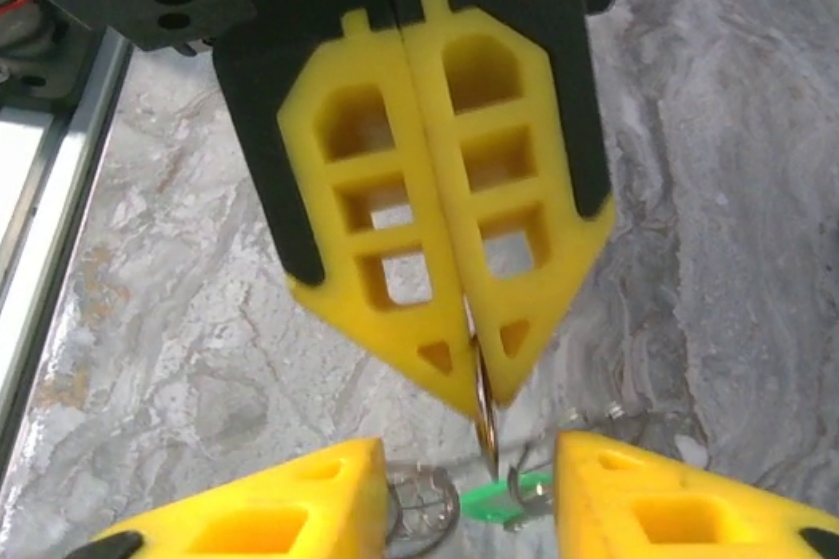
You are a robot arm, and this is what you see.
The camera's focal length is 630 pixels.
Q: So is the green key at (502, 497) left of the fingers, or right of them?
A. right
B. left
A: A
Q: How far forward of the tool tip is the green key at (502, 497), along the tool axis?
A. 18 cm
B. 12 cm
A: B
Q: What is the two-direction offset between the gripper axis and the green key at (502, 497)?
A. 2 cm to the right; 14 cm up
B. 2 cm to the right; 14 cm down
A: B
